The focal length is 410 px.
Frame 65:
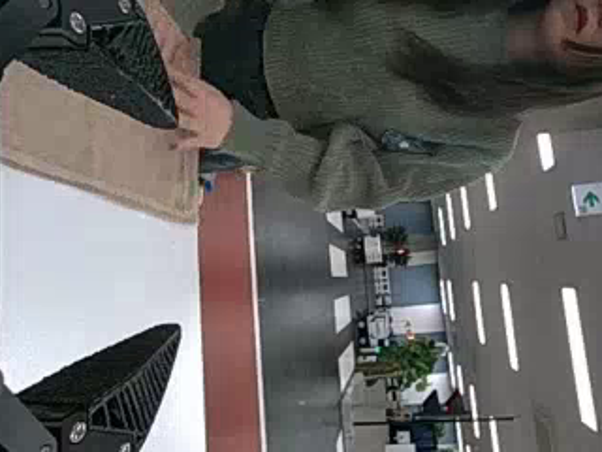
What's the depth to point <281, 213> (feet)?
14.1 ft.
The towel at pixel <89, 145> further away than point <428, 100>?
No.
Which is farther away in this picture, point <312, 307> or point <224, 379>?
Point <312, 307>.
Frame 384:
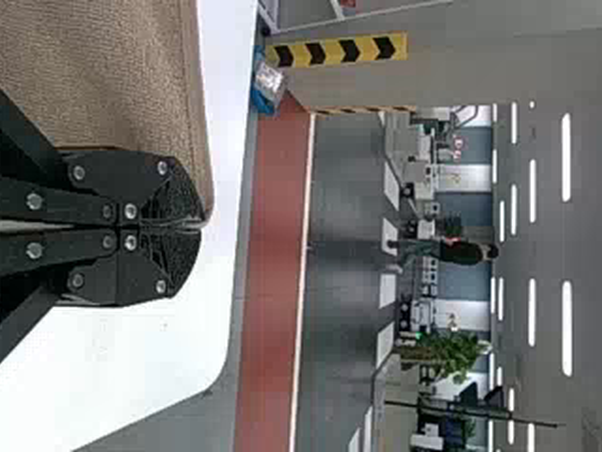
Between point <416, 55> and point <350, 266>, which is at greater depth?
Point <350, 266>.
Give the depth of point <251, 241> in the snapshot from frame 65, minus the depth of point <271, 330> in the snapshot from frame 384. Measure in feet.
2.2 ft.
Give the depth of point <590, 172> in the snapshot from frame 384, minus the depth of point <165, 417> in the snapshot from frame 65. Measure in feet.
13.7 ft.
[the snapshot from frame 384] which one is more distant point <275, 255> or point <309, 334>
Point <309, 334>.
